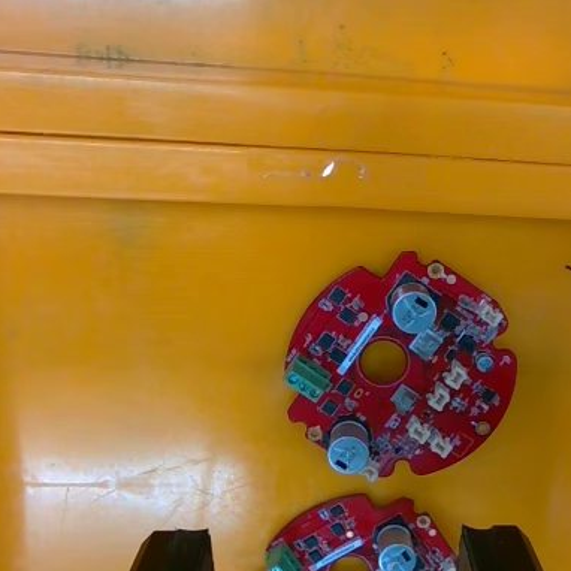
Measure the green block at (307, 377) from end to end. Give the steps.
Real span ≈ 1.7 cm
Opposite edges: (290, 366), (326, 390)
Apparent span = √((326 - 290)² + (390 - 366)²) = 43 px
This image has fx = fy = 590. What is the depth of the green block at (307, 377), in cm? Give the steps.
Depth = focal length · real span / apparent span = 590 · 1.7 / 43 = 23.3 cm
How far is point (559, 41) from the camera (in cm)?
21.2
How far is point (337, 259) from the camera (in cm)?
22.9
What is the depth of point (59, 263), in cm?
22.0
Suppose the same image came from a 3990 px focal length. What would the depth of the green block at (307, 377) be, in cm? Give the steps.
Depth = focal length · real span / apparent span = 3990 · 1.7 / 43 = 157.7 cm
